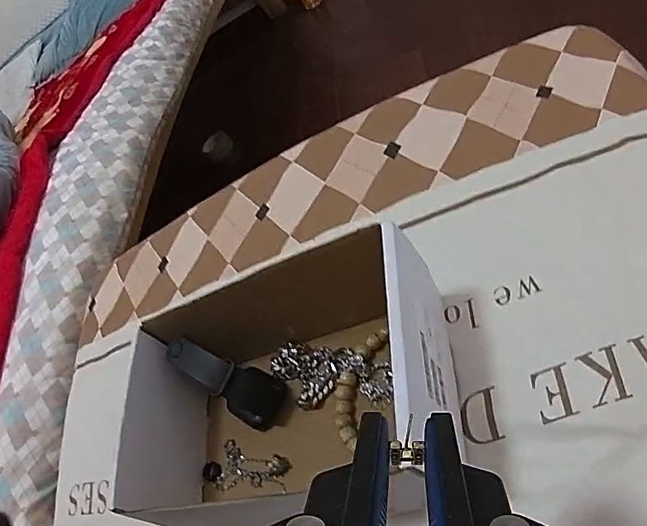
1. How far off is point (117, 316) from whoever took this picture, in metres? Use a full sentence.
Relative to the camera, point (117, 316) sits at a depth of 0.474 metres.
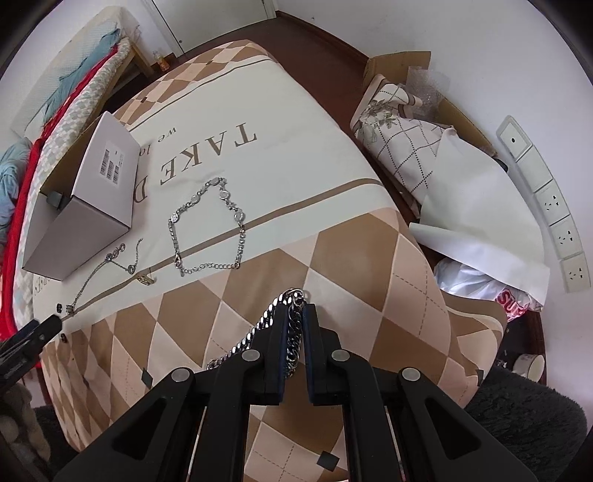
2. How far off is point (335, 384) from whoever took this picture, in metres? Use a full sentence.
Relative to the camera, point (335, 384) sits at a depth of 0.068 metres.
